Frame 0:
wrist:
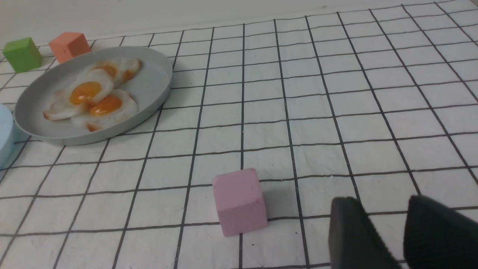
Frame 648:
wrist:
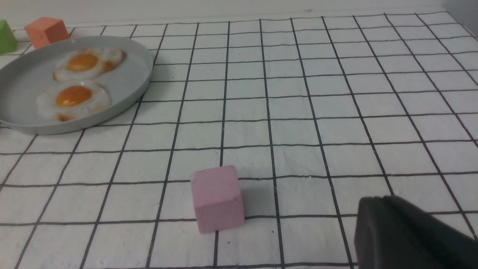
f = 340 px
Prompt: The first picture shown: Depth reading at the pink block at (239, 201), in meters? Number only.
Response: 0.239

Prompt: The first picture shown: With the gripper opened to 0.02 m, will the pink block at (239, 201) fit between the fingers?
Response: no

